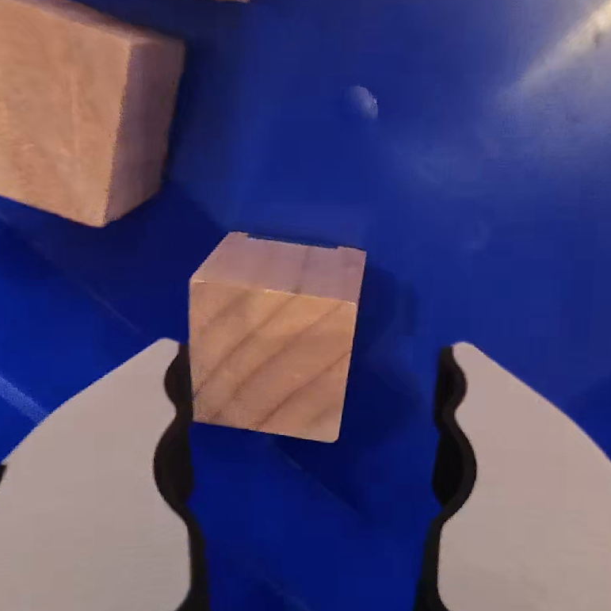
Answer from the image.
proximity winner the surface at <208, 481> vs the small cube located at <270, 351> ... the small cube located at <270, 351>
camera-nearest of the surface at <502, 138> and the surface at <48, 578> ... the surface at <48, 578>
the surface at <286, 195> depth (from camera) ... 18 cm
3D distance between the small cube located at <270, 351> and the surface at <286, 195> ... 5 cm
